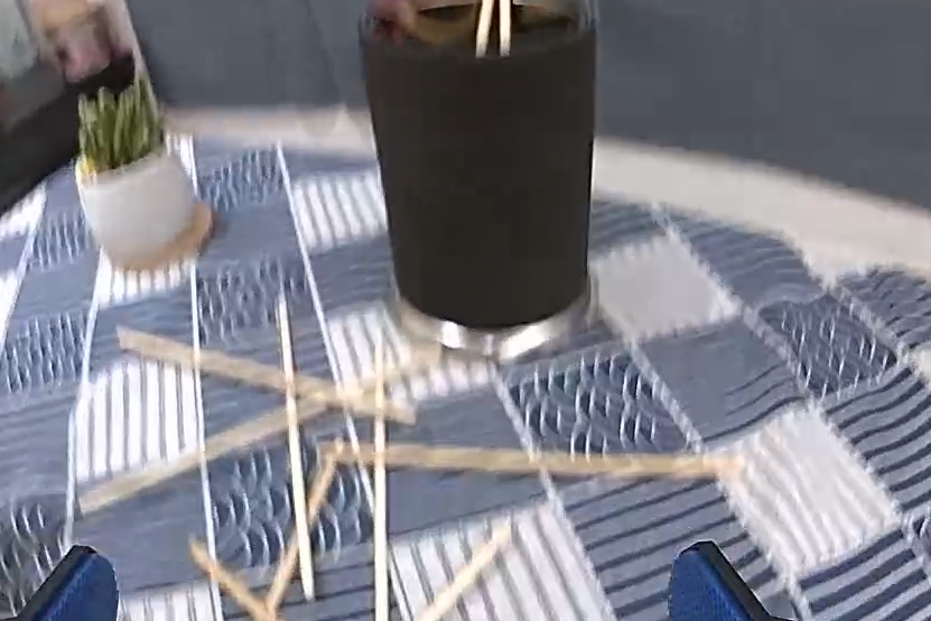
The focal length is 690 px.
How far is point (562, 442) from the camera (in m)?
0.304
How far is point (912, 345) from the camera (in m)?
0.303
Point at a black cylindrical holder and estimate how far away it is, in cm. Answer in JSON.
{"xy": [482, 141], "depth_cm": 26.9}
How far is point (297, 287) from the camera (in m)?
0.412
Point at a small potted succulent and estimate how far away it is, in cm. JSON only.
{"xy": [139, 202], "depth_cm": 41.4}
